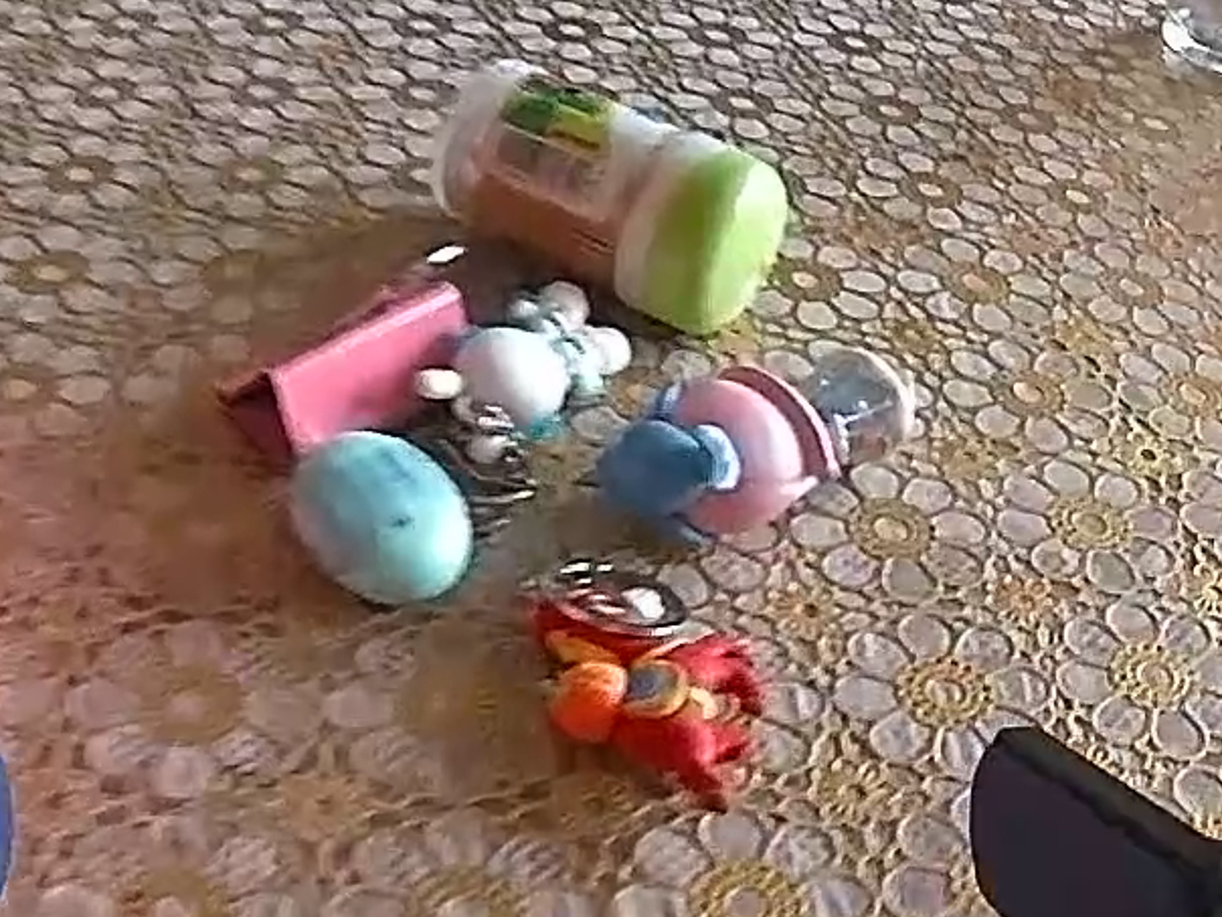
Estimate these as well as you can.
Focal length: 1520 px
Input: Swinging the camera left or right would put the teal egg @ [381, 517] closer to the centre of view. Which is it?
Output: left
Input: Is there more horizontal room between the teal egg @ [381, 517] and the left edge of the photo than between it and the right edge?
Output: no
